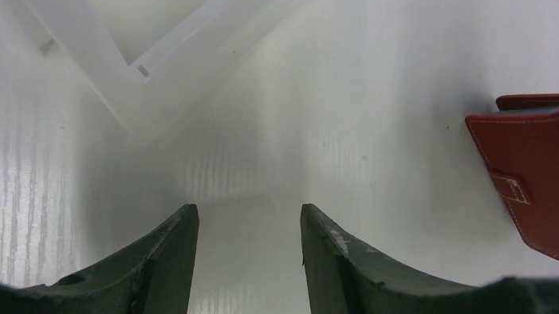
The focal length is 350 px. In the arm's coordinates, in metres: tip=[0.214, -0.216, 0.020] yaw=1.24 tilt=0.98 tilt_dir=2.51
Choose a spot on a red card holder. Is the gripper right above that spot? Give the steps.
Red card holder: pixel (530, 144)
Where the gripper would land: (238, 210)
Gap right in the image ≈ 0.154 m
Gap up in the image ≈ 0.032 m
Image right, in the arm's axes = (cos(yaw), sin(yaw)) = (cos(1.24), sin(1.24)) = (0.325, 0.946)
Image up, in the arm's axes = (-sin(yaw), cos(yaw)) = (-0.946, 0.325)
Move = gap right × image right + gap up × image up = 0.154 × (0.325, 0.946) + 0.032 × (-0.946, 0.325) = (0.020, 0.156) m
Target = tip + move = (0.214, -0.216) + (0.020, 0.156) = (0.234, -0.060) m
Length of the move = √(0.020² + 0.156²) = 0.157 m
Lined up (within 0.02 m)? 0.157 ≥ 0.02, so no
